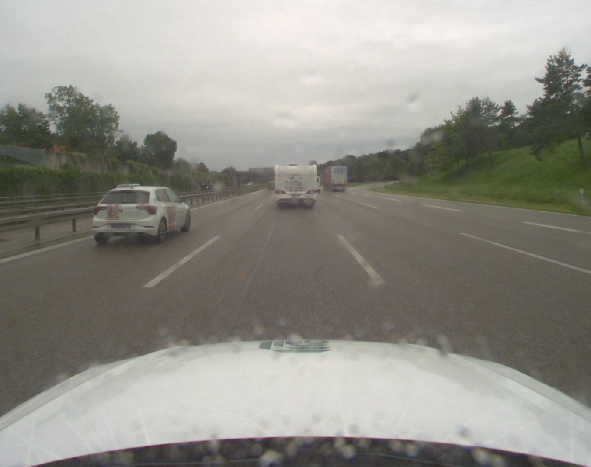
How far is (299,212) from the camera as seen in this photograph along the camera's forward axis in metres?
21.2

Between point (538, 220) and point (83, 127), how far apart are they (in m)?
62.2

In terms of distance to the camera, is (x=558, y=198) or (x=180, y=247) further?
(x=558, y=198)

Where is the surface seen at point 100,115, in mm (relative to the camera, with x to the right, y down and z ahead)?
(-31077, -18544, 65081)

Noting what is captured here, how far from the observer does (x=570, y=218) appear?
54.2 ft

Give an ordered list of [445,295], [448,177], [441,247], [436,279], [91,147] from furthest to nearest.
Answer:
1. [448,177]
2. [91,147]
3. [441,247]
4. [436,279]
5. [445,295]

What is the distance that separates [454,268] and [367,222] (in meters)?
8.18

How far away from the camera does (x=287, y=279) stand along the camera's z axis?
22.1 ft

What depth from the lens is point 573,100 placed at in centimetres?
3754

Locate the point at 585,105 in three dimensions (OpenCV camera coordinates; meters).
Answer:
(25.53, -11.16, 36.59)

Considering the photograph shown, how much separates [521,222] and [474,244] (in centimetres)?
669

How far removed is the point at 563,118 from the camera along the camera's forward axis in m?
36.9

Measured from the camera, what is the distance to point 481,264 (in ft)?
25.5

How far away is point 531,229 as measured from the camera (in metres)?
13.2

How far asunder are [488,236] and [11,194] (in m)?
44.6

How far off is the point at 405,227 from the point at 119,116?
70.4 m

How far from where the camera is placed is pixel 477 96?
191 ft

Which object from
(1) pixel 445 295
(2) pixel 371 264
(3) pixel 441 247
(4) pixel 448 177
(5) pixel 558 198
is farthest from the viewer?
(4) pixel 448 177

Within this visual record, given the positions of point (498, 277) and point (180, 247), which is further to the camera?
point (180, 247)

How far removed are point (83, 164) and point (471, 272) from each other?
198ft

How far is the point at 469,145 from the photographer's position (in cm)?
5729

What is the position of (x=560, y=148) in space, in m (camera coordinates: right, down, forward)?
(30.21, -9.65, 48.15)

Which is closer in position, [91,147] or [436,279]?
[436,279]
